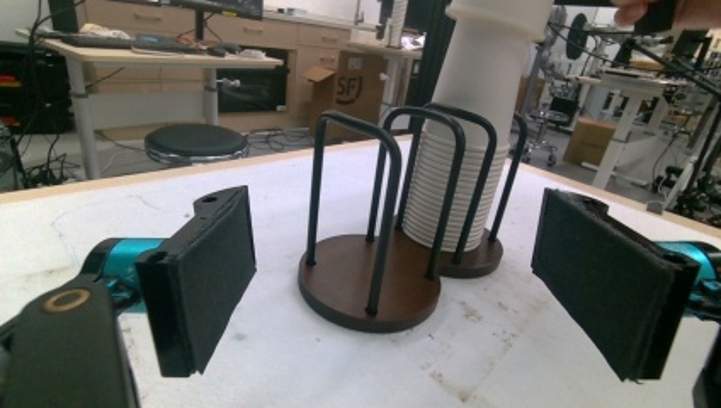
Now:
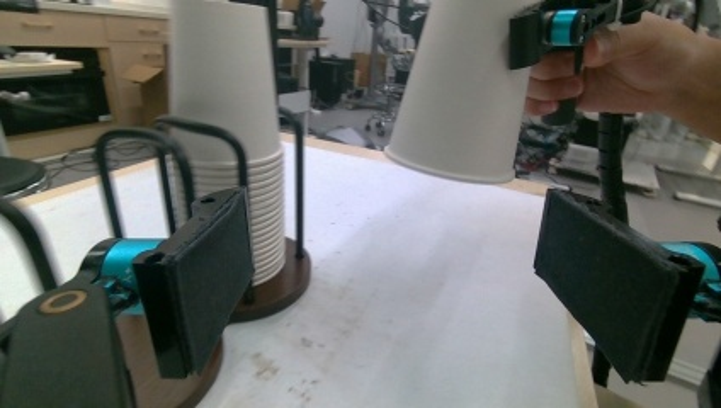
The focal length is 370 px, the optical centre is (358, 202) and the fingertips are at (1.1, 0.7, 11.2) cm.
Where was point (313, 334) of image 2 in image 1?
[508, 302]
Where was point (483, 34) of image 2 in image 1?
out of view
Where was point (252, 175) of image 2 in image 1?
[493, 160]
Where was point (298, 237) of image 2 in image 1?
[496, 223]
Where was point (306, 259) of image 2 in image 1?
[498, 244]
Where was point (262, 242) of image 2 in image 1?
[476, 217]
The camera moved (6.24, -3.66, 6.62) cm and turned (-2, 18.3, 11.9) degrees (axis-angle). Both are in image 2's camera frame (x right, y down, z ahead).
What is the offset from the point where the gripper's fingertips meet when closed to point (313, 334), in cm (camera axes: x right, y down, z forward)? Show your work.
Match in image 1: (508, 302)
Lens distortion: small
With the camera's turn undone = (508, 302) rotated by (2, -18.3, -11.9) degrees = (397, 263)
Parallax in x = 397 − 313 = 84 px
Pixels from centre = 397 − 358 = 39 px
Depth = (focal length × move right − pixels from centre × move ahead) ÷ parallax = (370 × 6.24 − 39 × 6.62) ÷ 84 = (2308.8 − 258.18) ÷ 84 = 2050.62 ÷ 84 = 24.4 cm
Right of the camera = (x − centre x) × depth ÷ focal length = (313 − 358) × 24.4 ÷ 370 = -3.0 cm
Down from the camera = (y − centre y) × depth ÷ focal length = (334 − 202) × 24.4 ÷ 370 = 8.7 cm
Offset = (right, down, depth) − fingertips = (-3.0, 8.7, 24.4) − (1.1, 0.7, 11.2) = (-4.1, 8.0, 13.2) cm
Between the fingers? no
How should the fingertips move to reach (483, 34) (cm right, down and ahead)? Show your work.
Match in image 1: out of view, so can't triangulate
Estimated depth ≈ 17.0 cm
Right of the camera = (x − centre x) × depth ÷ focal length = (483 − 358) × 17.0 ÷ 370 = 5.7 cm
Down from the camera = (y − centre y) × depth ÷ focal length = (34 − 202) × 17.0 ÷ 370 = -7.7 cm
Offset = (right, down, depth) − fingertips = (5.7, -7.7, 17.0) − (1.1, 0.7, 11.2) = (4.6, -8.4, 5.8) cm
Between the fingers? no
